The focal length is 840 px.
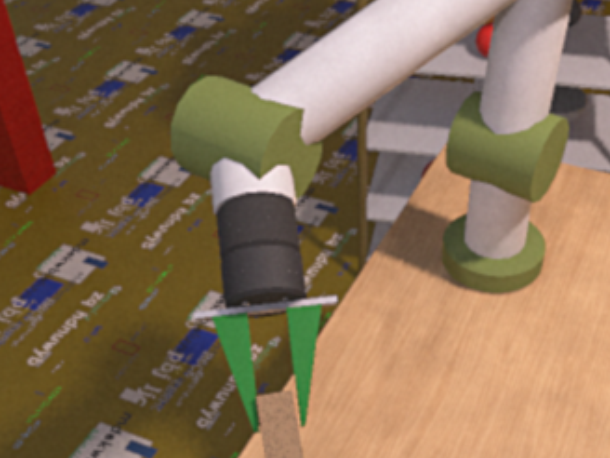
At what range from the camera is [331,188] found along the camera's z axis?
2172 millimetres

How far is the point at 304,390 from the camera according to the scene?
707 mm

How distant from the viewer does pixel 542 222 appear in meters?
1.083

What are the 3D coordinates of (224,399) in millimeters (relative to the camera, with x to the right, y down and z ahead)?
(-158, 334, 1650)

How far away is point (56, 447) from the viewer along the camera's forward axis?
158.3 cm

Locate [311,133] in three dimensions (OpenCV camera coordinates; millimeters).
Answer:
(7, -88, 783)

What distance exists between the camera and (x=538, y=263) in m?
0.975

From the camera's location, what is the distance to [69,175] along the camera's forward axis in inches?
89.07

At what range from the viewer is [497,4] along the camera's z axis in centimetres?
78.1

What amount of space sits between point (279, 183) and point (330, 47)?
0.133 meters

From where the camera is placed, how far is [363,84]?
77.3 centimetres

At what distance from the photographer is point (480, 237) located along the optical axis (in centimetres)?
97.0

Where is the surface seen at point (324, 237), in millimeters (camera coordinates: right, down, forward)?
(47, 21, 2022)
